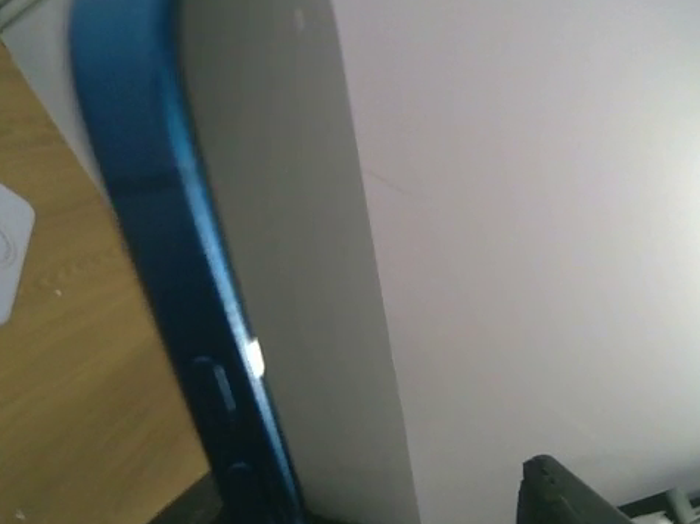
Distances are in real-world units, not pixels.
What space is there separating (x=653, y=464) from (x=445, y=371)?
12.72 inches

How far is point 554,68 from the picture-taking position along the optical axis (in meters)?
0.661

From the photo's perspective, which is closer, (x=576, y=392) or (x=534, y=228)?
(x=534, y=228)

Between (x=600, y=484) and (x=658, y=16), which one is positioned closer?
(x=658, y=16)

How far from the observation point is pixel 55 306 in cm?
57.0

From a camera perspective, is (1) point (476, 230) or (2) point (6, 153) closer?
(2) point (6, 153)

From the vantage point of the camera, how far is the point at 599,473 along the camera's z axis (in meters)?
0.791

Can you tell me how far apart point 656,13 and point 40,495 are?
0.763m

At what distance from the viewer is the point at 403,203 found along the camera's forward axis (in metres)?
0.730

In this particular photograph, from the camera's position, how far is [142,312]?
68.3 centimetres

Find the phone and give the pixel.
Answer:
(280,264)

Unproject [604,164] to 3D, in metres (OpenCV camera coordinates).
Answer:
(0.306, -0.118, 0.680)

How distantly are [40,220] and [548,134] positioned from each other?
57.0 centimetres

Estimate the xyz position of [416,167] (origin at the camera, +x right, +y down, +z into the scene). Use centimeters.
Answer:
(8.3, -11.7, 71.6)

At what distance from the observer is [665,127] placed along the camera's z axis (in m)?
0.658

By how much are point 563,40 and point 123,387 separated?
612mm

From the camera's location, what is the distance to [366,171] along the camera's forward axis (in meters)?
0.727

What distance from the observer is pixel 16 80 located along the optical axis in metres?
0.686
